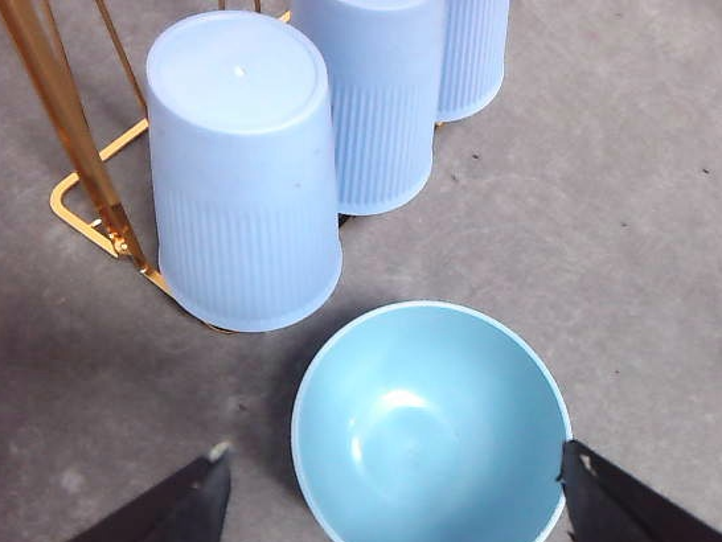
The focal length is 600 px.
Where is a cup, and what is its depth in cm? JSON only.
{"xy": [242, 144], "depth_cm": 18.8}
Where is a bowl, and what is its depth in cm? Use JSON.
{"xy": [430, 430], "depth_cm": 30.6}
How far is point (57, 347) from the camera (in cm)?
30.0
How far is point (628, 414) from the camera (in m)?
0.337
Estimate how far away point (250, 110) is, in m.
0.189
